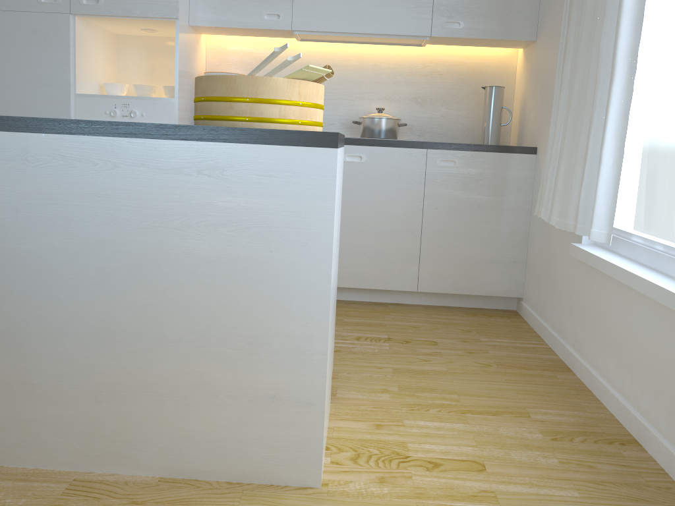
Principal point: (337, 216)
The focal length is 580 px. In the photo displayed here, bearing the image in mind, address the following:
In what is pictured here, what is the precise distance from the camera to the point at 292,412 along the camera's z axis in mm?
1547

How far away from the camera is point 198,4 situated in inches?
133

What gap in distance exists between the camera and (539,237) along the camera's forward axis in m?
3.08

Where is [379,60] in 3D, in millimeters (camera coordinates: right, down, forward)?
(269, -998, 3749)

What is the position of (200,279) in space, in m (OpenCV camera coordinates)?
(-0.36, 0.16, 1.51)

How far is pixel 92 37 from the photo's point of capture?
11.3 feet

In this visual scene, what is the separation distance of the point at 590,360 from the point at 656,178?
0.77 m

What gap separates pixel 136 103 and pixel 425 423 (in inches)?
92.5

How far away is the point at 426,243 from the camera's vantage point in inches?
130

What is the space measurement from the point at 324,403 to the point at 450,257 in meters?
1.90

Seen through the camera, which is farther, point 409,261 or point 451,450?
point 409,261

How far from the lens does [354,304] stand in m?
3.37

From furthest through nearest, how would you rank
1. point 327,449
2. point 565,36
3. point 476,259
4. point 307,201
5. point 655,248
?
point 476,259 → point 565,36 → point 655,248 → point 327,449 → point 307,201

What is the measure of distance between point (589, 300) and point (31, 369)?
203 centimetres

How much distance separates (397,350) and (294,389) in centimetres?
118

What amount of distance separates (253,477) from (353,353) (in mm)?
1056

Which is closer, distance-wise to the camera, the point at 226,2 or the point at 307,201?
the point at 307,201

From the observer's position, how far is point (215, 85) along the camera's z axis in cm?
155

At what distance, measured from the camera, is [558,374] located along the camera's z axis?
2.46 metres

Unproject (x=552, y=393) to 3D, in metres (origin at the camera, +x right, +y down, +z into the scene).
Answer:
(0.83, 0.69, 2.26)

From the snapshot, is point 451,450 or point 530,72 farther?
point 530,72

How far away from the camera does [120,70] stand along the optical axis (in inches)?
150

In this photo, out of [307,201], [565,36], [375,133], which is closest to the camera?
[307,201]
